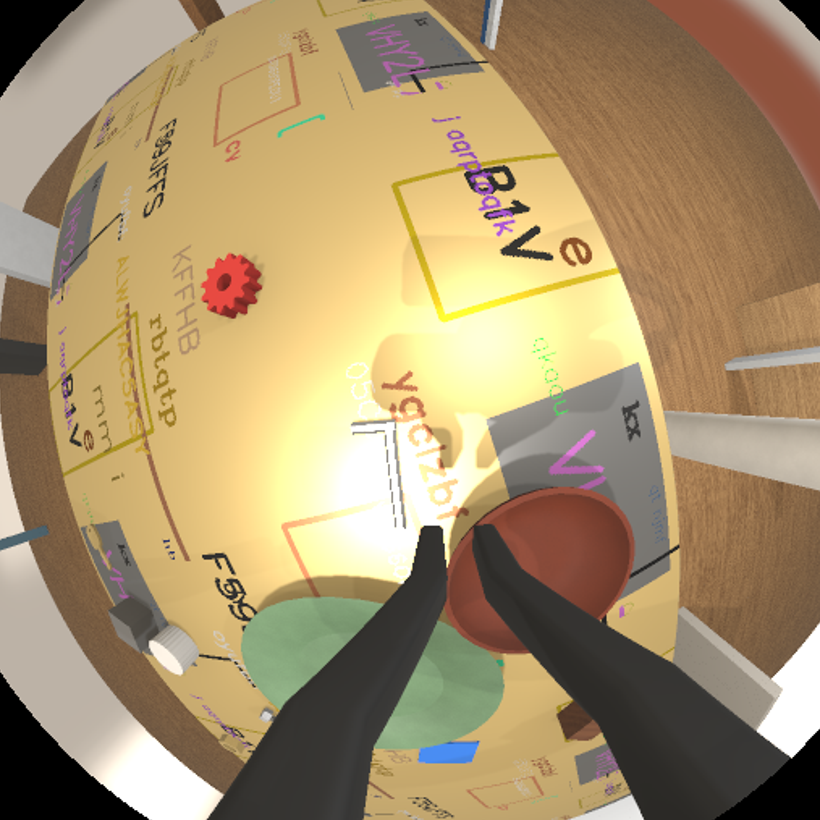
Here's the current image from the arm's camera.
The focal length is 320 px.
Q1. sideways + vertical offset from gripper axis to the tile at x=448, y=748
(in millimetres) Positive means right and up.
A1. [6, -256]

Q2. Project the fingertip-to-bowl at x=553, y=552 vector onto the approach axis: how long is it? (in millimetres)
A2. 51

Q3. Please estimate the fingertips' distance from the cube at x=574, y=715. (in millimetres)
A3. 230

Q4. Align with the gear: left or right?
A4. left

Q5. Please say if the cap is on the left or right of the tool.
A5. left

